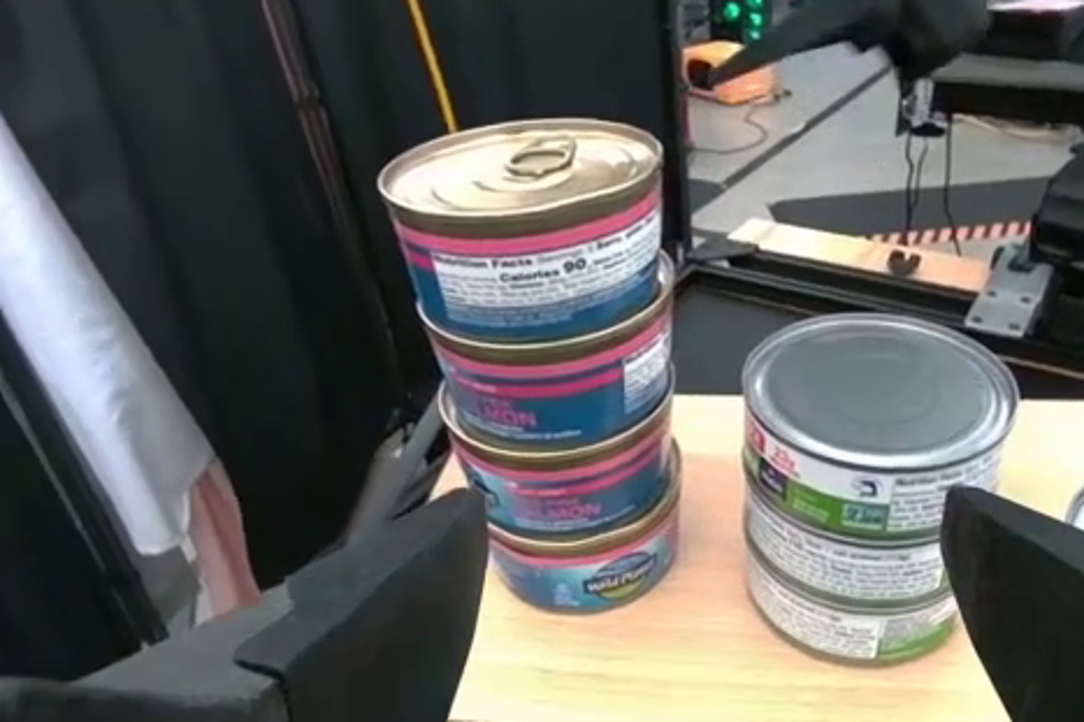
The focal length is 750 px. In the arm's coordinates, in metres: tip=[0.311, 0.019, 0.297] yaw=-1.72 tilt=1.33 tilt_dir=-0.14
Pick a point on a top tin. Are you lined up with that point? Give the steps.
Top tin: pixel (878, 391)
Spot straight below the gripper: below the picture
Offset right in the picture ≈ 0.067 m
Offset up in the picture ≈ 0.129 m
Picture right, in the arm's axes = (cos(yaw), sin(yaw)) = (cos(-1.72), sin(-1.72)) = (-0.149, -0.989)
Picture up, in the arm's axes = (-sin(yaw), cos(yaw)) = (0.989, -0.149)
Move = offset right × picture right + offset up × picture up = 0.067 × (-0.149, -0.989) + 0.129 × (0.989, -0.149) = (0.118, -0.085) m
New position = tip + move = (0.311, 0.019) + (0.118, -0.085) = (0.429, -0.066) m
Length of the move = √(0.118² + (-0.085)²) = 0.145 m
Lined up (within 0.02 m)? 0.145 ≥ 0.02, so no
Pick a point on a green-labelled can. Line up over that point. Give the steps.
Green-labelled can: pixel (869, 637)
Spot straight below the gripper: below the picture
Offset right in the picture ≈ 0.064 m
Offset up in the picture ≈ 0.090 m
Picture right, in the arm's axes = (cos(yaw), sin(yaw)) = (cos(-1.72), sin(-1.72)) = (-0.149, -0.989)
Picture up, in the arm's axes = (-sin(yaw), cos(yaw)) = (0.989, -0.149)
Move = offset right × picture right + offset up × picture up = 0.064 × (-0.149, -0.989) + 0.090 × (0.989, -0.149) = (0.079, -0.077) m
New position = tip + move = (0.311, 0.019) + (0.079, -0.077) = (0.390, -0.058) m
Length of the move = √(0.079² + (-0.077)²) = 0.110 m
Lined up before the move (within 0.02 m)? 0.110 ≥ 0.02, so no
